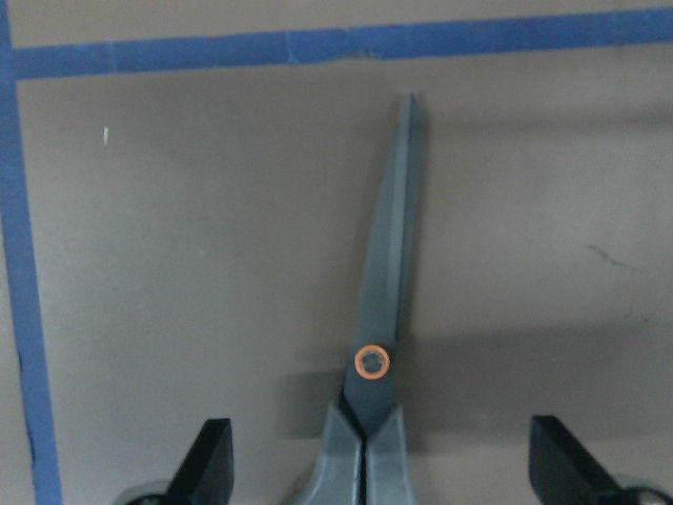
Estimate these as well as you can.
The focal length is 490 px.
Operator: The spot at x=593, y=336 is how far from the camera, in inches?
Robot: 6.1
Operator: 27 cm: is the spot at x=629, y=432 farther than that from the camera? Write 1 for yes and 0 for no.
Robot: 0
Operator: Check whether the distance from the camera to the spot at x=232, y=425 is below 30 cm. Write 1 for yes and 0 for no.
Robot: 1
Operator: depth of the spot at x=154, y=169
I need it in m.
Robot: 0.156
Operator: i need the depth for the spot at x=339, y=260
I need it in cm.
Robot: 15.6
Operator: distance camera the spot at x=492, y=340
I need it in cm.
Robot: 15.6
